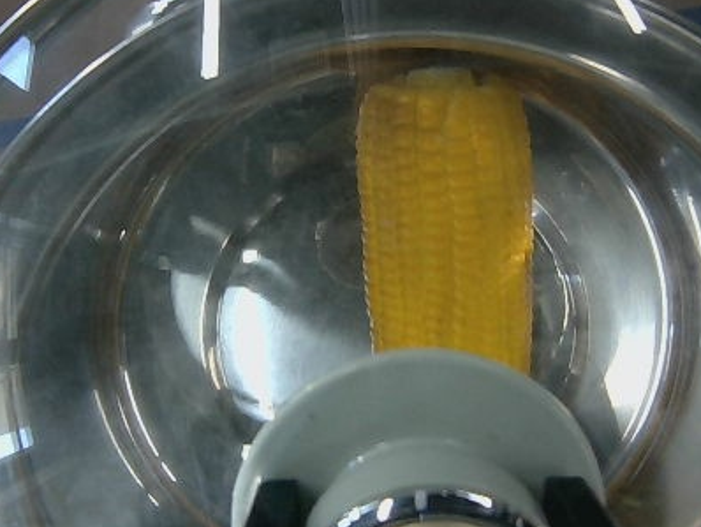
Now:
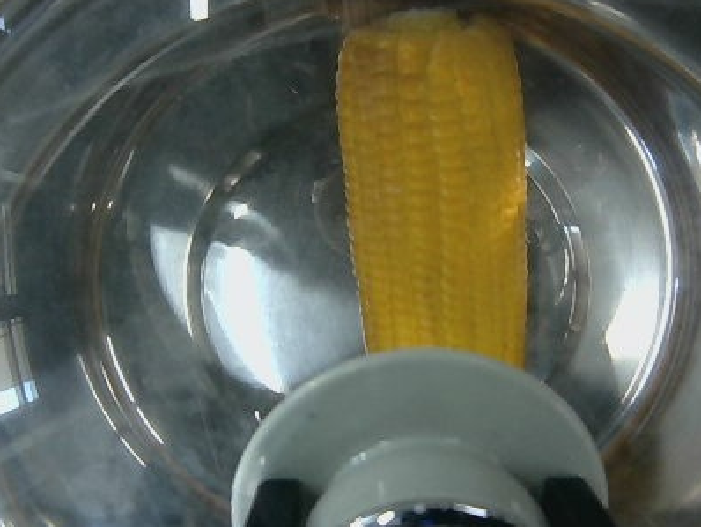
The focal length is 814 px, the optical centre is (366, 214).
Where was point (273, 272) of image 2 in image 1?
[286, 316]
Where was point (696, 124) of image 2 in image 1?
[690, 179]
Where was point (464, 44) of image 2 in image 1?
[479, 101]
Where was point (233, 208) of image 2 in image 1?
[248, 256]
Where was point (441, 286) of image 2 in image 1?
[452, 327]
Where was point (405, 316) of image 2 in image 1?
hidden
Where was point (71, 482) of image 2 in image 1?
[93, 509]
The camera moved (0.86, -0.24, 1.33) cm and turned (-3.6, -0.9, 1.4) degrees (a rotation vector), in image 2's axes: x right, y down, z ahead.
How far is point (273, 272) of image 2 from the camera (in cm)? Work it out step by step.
Match in image 1: (286, 316)
Lens distortion: small
Corrected for the turn = (286, 316) rotated by (3.6, 0.9, -1.4) degrees = (301, 266)
Shift in x = 301 - 273 = 28 px
Pixels from centre = 301 - 366 = -65 px
Depth = (focal length * move right - pixels from centre * move ahead) / shift = (814 * 0.86 - (-65) * 1.33) / 28 = (700.04 - (-86.45)) / 28 = 786.49 / 28 = 28.1 cm
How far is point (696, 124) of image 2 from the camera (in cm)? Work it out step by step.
Match in image 1: (690, 179)
Lens distortion: small
Corrected for the turn = (690, 179) rotated by (3.6, 0.9, -1.4) degrees = (705, 119)
Shift in x = 705 - 696 = 9 px, too small to triangulate
Estimated depth: about 20.6 cm
